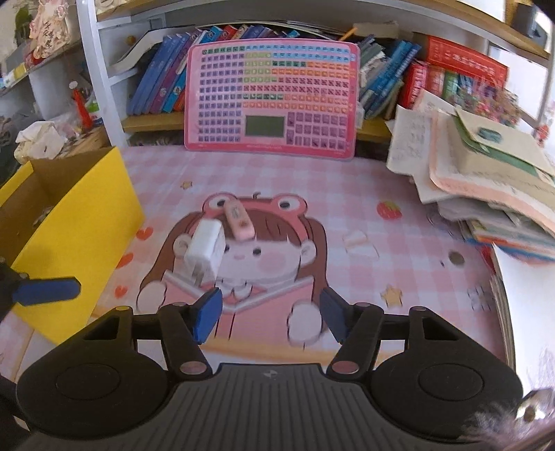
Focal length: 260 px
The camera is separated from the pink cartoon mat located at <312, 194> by 0.364 meters.
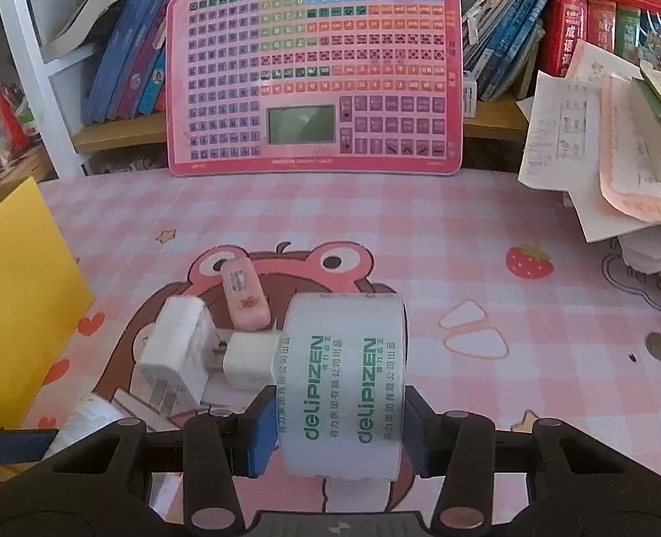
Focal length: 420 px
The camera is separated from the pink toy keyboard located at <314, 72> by 0.388 meters.
